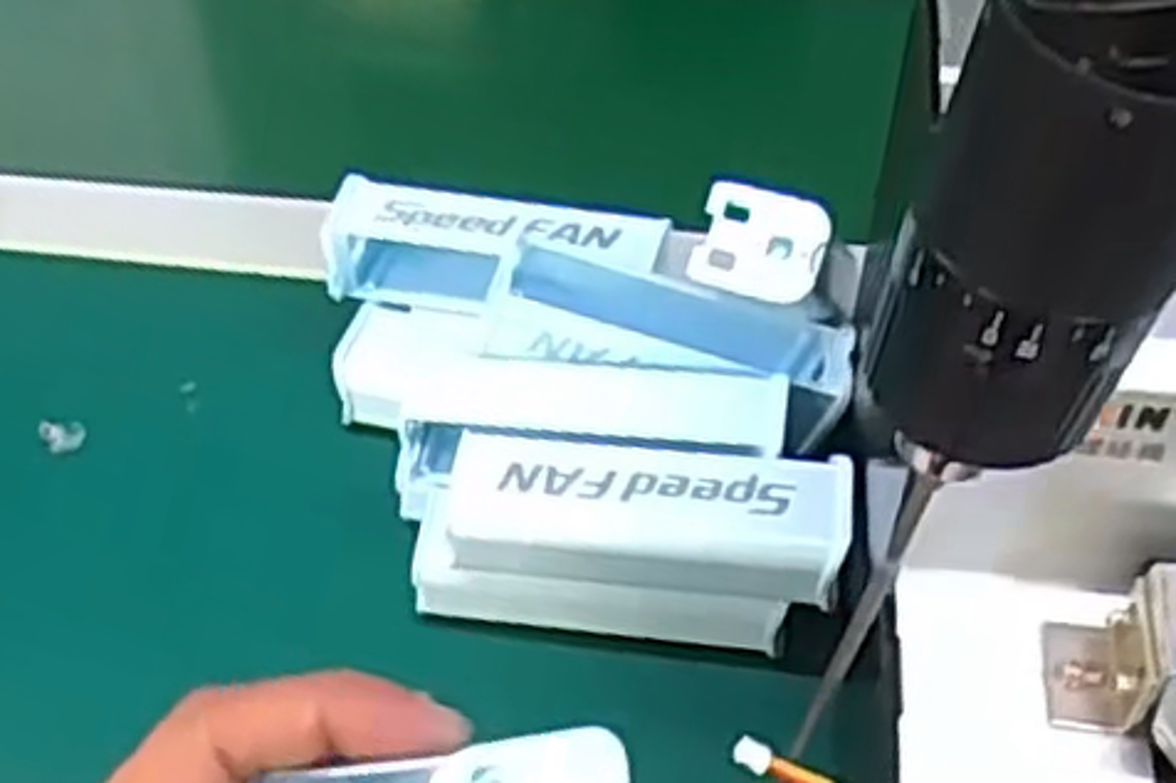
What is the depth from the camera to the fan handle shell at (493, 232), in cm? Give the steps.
Edges: (321, 226), (651, 272)
True size parallel to the image plane ≈ 10.1 cm
Apparent size = √((651 − 321)² + (272 − 226)²) = 333 px
Focal length ≈ 1500 px
Distance from the camera = focal length × true size / apparent size = 1500 × 10.1 / 333 = 45.5 cm
